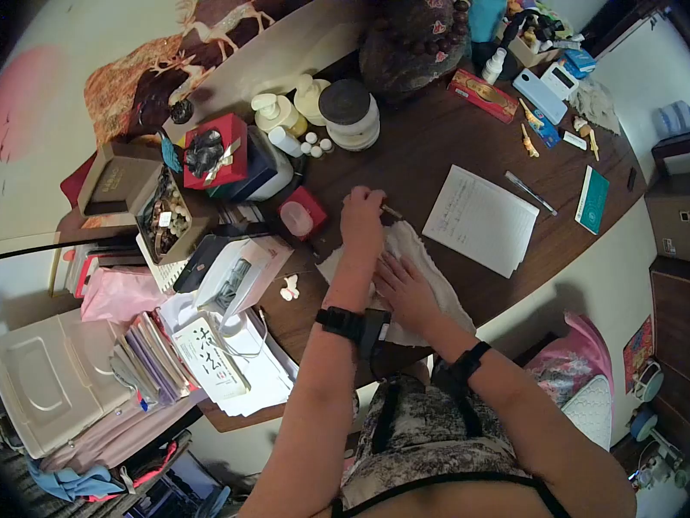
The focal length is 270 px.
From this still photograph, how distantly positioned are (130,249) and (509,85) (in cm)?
95.3

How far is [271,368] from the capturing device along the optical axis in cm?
52.6

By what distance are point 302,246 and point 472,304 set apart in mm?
355

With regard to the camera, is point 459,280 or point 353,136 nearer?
point 353,136

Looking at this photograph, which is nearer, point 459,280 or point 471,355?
point 471,355

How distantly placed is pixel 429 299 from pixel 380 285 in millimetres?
93

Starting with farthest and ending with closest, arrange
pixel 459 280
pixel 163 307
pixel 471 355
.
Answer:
1. pixel 163 307
2. pixel 459 280
3. pixel 471 355

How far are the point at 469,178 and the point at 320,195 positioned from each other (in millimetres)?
284

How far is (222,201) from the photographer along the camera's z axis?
1.383ft

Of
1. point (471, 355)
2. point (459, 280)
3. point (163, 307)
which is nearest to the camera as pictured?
point (471, 355)

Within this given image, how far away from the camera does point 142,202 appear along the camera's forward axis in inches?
13.63

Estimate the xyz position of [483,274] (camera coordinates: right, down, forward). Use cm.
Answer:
(26.5, 2.9, 46.1)

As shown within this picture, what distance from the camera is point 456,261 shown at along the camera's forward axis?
47.0 cm

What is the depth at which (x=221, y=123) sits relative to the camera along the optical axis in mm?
305

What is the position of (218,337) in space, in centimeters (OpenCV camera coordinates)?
(-28.5, 17.2, 53.1)

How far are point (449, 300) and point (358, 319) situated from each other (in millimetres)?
207

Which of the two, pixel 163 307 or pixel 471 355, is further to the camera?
pixel 163 307

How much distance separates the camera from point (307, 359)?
1.103 ft

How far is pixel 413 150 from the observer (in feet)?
1.517

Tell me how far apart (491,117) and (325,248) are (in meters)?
0.431

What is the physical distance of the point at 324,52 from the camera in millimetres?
358

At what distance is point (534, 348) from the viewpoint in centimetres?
112.6

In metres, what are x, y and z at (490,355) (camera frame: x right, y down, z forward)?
(0.228, 0.150, 0.353)
